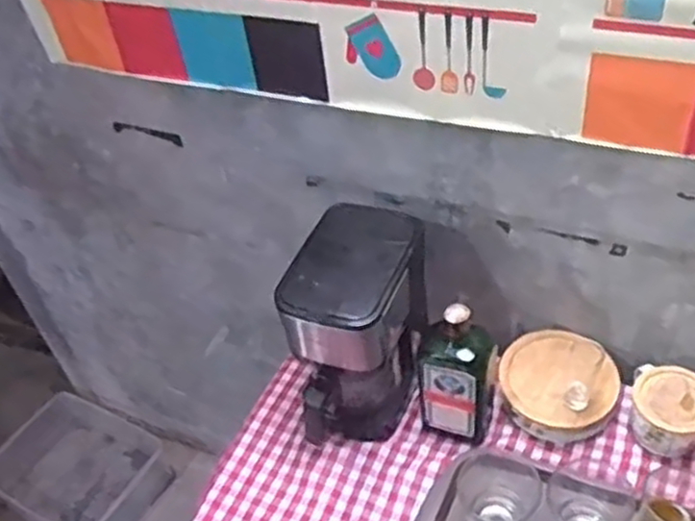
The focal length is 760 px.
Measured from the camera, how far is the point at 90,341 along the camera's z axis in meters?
1.614

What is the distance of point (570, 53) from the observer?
2.558 ft

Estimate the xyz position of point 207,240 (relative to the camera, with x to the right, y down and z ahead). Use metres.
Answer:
(-0.232, -0.032, 1.262)

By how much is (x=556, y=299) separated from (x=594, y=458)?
21.6cm

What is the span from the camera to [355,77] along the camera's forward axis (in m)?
0.900

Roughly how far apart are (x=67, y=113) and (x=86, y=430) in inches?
34.97

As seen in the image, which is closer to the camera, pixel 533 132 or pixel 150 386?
pixel 533 132

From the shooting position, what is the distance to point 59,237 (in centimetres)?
137.8

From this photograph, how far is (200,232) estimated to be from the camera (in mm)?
1264

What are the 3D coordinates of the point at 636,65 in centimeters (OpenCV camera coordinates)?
(29.0, -19.4, 76.2)

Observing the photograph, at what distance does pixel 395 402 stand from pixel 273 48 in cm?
47.4

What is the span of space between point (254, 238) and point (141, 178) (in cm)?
20.3

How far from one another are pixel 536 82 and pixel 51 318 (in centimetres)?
118.1

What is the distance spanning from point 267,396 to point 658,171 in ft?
1.962

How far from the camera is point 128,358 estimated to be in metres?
1.590

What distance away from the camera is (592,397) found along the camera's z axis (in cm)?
95.7

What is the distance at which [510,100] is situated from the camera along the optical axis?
83.7 cm

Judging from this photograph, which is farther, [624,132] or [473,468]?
[473,468]

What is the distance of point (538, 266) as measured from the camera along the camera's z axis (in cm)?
99.6

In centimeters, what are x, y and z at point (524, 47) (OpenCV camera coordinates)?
(18.4, -22.0, 79.4)

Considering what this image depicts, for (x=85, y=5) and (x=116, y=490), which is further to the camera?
(x=116, y=490)

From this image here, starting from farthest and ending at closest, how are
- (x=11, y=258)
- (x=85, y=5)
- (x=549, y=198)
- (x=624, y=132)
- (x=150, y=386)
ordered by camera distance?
(x=150, y=386) → (x=11, y=258) → (x=85, y=5) → (x=549, y=198) → (x=624, y=132)

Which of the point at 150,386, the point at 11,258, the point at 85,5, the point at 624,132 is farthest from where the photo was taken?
the point at 150,386
